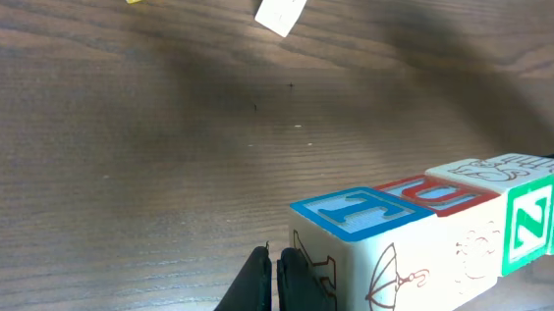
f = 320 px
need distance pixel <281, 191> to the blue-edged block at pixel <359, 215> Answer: 0.163 m
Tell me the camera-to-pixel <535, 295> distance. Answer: It's about 0.317 m away.
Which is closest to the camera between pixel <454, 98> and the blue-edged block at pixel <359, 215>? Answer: The blue-edged block at pixel <359, 215> is closer.
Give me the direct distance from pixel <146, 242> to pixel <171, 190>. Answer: Roughly 0.037 m.
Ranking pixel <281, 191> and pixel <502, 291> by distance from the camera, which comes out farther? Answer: Pixel <502, 291> is deeper.
